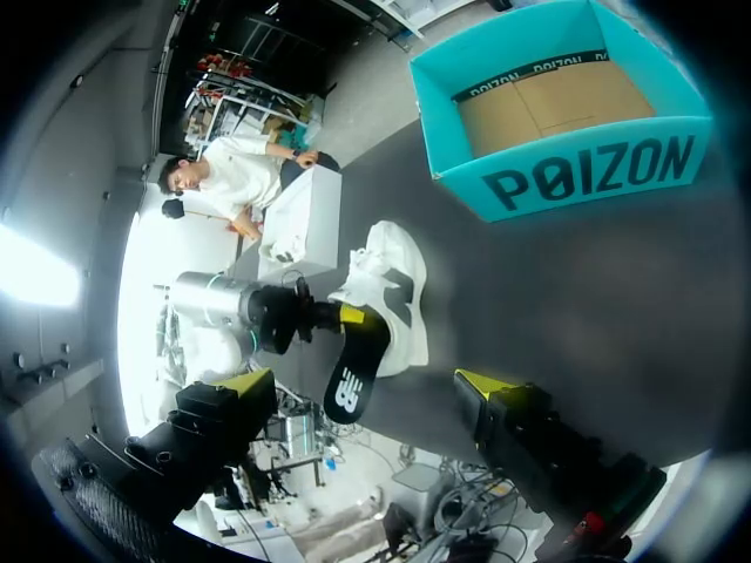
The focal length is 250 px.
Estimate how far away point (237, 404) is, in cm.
7.9
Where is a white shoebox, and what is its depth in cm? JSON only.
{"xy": [311, 235], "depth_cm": 59.0}
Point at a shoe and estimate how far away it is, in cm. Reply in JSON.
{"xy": [387, 278], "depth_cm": 40.9}
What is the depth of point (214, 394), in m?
0.075
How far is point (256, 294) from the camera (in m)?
0.386
